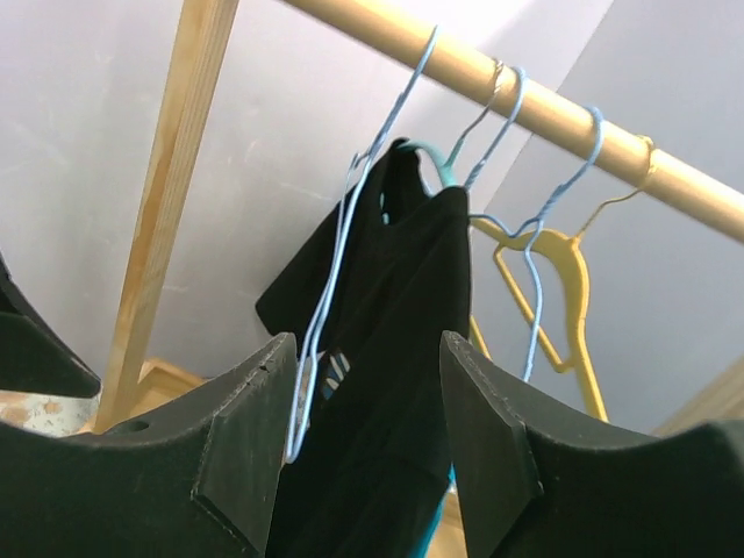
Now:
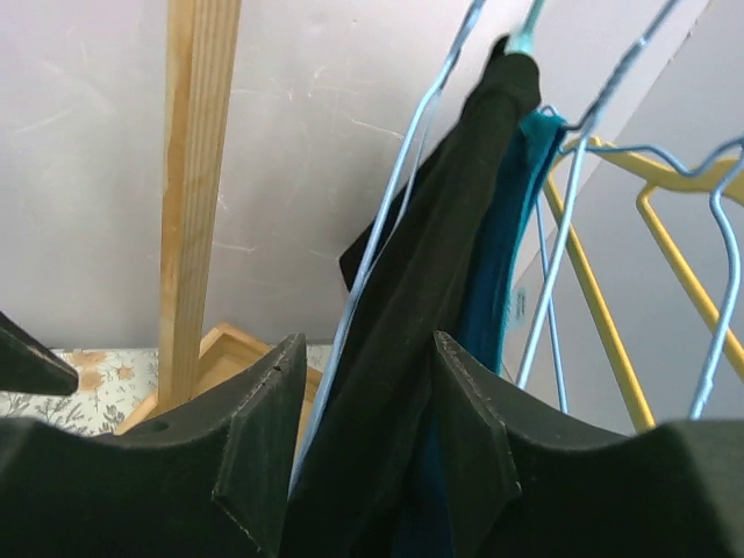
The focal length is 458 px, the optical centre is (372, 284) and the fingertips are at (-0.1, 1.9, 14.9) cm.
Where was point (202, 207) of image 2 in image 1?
[163, 251]
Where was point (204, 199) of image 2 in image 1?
[164, 245]
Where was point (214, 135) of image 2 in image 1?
[180, 194]
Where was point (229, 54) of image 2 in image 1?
[199, 136]
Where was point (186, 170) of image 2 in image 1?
[157, 221]
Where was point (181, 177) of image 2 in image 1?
[153, 227]
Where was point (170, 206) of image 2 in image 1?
[139, 250]
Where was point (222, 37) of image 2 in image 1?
[196, 127]
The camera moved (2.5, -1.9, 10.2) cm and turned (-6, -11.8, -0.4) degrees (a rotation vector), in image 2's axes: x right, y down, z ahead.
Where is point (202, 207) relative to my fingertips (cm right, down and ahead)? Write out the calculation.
Same point in image 1: (163, 251)
Lens distortion: small
Corrected for the turn = (163, 251) rotated by (6, 11.8, 0.4) degrees = (267, 205)
Disparity in x = 267 - 202 = 65 px
Pixels from centre = 267 - 372 = -105 px
Depth = (focal length * move right - pixels from centre * move ahead) / disparity = (458 * 2.5 - (-105) * 10.2) / 65 = (1145 - (-1071)) / 65 = 2216 / 65 = 34.1 cm
Right of the camera = (x - centre x) * depth / focal length = (202 - 372) * 34.1 / 458 = -12.7 cm
Down from the camera = (y - centre y) * depth / focal length = (207 - 284) * 34.1 / 458 = -5.7 cm
Offset = (right, down, depth) - fingertips = (-12.7, -5.7, 34.1) - (-0.1, 1.9, 14.9) = (-12.6, -7.6, 19.2) cm
Is that point where the fingertips would close? no
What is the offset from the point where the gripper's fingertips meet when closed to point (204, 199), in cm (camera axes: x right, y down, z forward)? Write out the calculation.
Same point in image 1: (164, 245)
Lens distortion: small
Corrected for the turn = (164, 245) rotated by (6, 11.8, 0.4) degrees = (268, 199)
Disparity in x = 268 - 204 = 64 px
Pixels from centre = 268 - 372 = -104 px
Depth = (focal length * move right - pixels from centre * move ahead) / disparity = (458 * 2.5 - (-104) * 10.2) / 64 = (1145 - (-1060.8)) / 64 = 2205.8 / 64 = 34.5 cm
Right of the camera = (x - centre x) * depth / focal length = (204 - 372) * 34.5 / 458 = -12.7 cm
Down from the camera = (y - centre y) * depth / focal length = (199 - 284) * 34.5 / 458 = -6.4 cm
Offset = (right, down, depth) - fingertips = (-12.7, -6.4, 34.5) - (-0.1, 1.9, 14.9) = (-12.6, -8.3, 19.6) cm
Is that point where the fingertips would close? no
